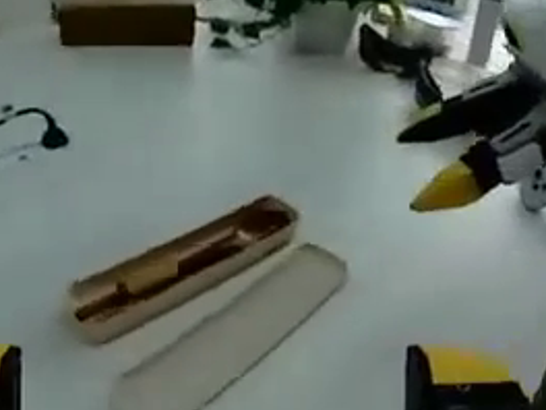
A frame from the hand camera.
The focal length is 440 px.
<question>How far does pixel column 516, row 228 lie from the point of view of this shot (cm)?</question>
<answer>49.6</answer>
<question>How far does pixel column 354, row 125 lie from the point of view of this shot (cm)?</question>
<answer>66.3</answer>
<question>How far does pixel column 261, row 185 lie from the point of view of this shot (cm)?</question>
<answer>51.2</answer>
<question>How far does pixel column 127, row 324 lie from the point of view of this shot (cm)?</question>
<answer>32.3</answer>
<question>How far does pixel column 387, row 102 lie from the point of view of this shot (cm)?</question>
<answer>75.8</answer>
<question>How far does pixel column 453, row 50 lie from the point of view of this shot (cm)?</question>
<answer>106.5</answer>
